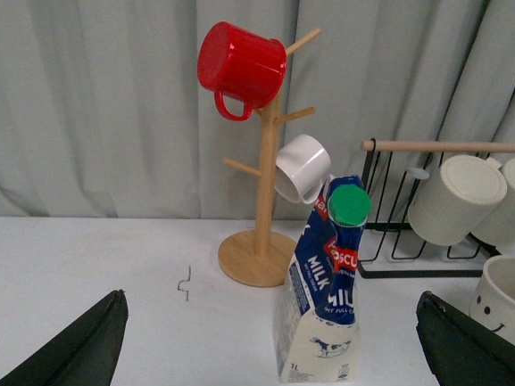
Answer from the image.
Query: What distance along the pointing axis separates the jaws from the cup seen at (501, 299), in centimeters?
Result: 18.5 cm
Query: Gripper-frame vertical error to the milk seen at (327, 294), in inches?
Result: down 4.9 in
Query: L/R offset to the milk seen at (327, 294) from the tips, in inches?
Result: right 2.6 in
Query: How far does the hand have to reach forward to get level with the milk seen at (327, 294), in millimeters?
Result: 139 mm
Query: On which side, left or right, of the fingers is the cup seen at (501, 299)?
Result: right
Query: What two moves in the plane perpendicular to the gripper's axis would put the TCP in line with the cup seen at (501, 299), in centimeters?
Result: right 25.7 cm, down 17.5 cm
